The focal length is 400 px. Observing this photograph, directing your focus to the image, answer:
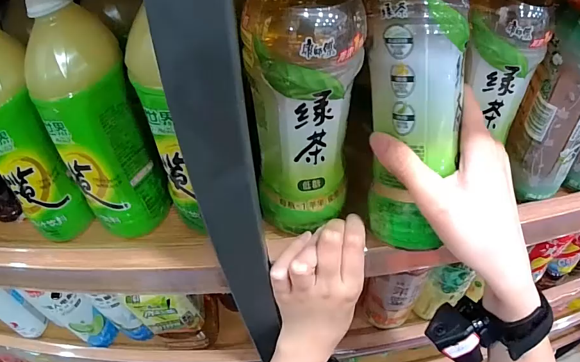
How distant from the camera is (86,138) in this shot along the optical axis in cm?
21.7

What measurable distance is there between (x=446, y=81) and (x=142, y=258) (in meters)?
0.234

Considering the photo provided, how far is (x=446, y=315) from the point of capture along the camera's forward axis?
10.02 inches

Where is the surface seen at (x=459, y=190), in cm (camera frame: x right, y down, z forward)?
(9.6, 0.7, 21.0)

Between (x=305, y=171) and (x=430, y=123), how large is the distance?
0.081 meters

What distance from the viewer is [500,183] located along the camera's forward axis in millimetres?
217

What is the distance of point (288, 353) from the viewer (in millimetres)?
303

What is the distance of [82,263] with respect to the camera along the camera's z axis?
0.873 feet

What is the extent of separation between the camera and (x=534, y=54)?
0.207 m

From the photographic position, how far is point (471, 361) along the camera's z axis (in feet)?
0.891

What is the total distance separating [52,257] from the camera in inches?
10.70

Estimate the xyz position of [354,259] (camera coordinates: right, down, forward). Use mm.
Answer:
(42, 53, 259)

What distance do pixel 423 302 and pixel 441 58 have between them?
0.351 metres

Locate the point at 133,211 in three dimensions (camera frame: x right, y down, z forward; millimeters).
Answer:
(-118, 25, 282)

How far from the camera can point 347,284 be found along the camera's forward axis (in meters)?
0.266
